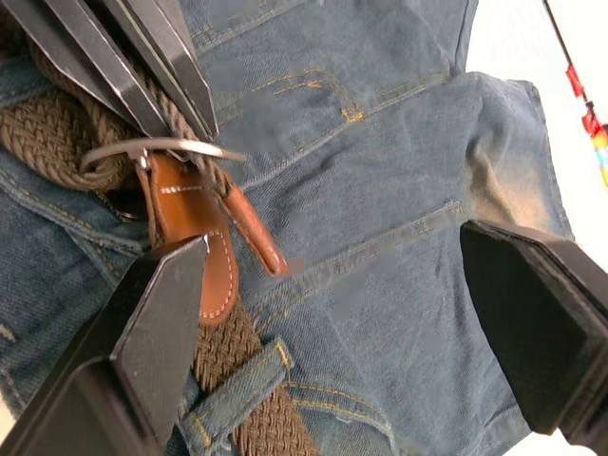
[request] What is the distance between the camera and the spot at (453, 313) in cm?
[reply] About 23.7 cm.
[request] What distance is the spot at (79, 289) from the camera at in cm?
[reply] About 12.4 cm.
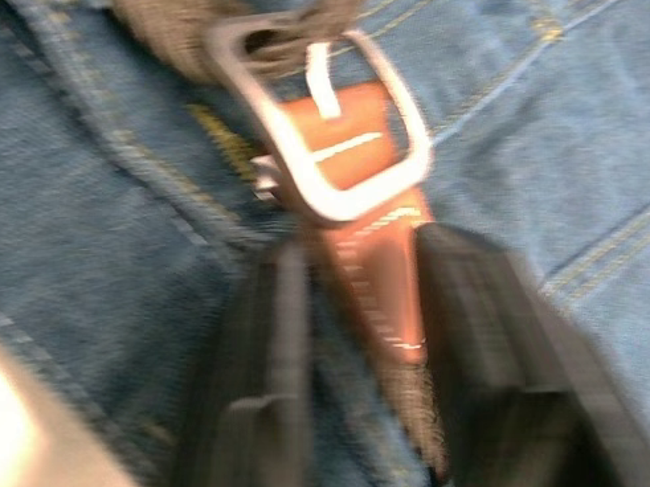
[request] What is the distance between the camera and the spot at (143, 187) in cm?
[reply] About 10.0 cm.
[request] What distance is the spot at (113, 57) from the camera at in cm?
[reply] About 10.0 cm.
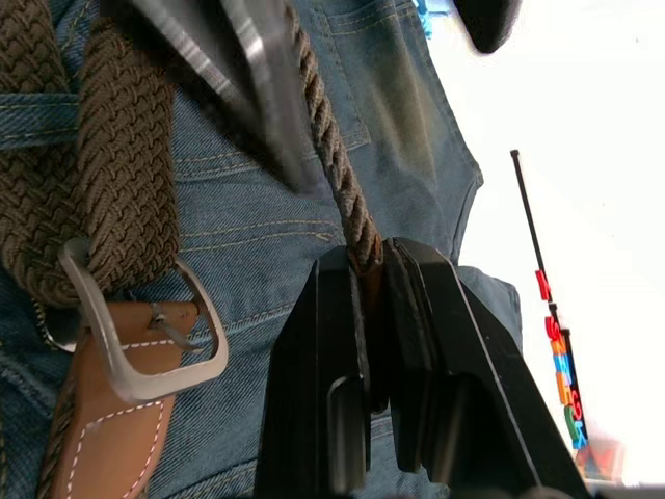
[request] What is the distance between the camera and the spot at (440, 112) in cm?
[reply] About 39.9 cm.
[request] What distance is the spot at (110, 255) from the camera at in cm?
[reply] About 10.9 cm.
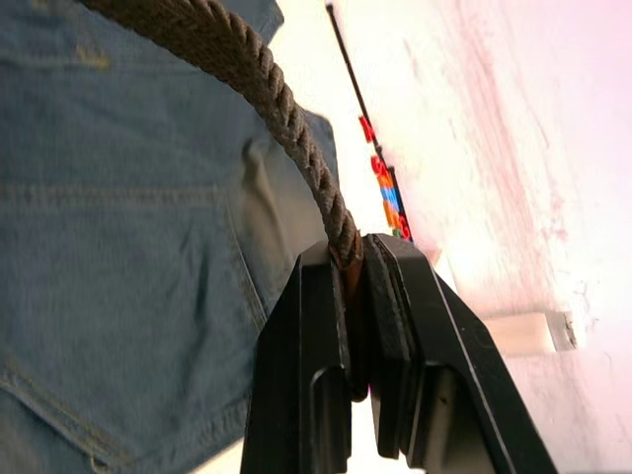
[request] What is the distance between the camera and the spot at (174, 288) in cm?
[reply] About 22.9 cm.
[request] What distance is the spot at (220, 64) from the camera at in cm?
[reply] About 8.3 cm.
